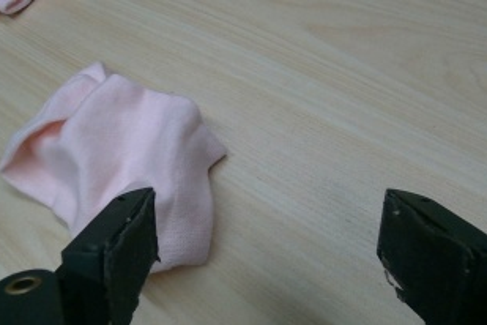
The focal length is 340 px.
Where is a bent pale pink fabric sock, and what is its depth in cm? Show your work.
Pixel: (115, 138)
Edge pixels: (27, 123), (211, 202)
Apparent size = √((211 − 27)² + (202 − 123)²) = 200 px
True size ≈ 9.8 cm
Depth = focal length × true size ÷ apparent size = 340 × 9.8 ÷ 200 = 16.7 cm
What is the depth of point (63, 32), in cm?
22.4
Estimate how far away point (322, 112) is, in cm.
17.5
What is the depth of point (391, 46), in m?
0.188
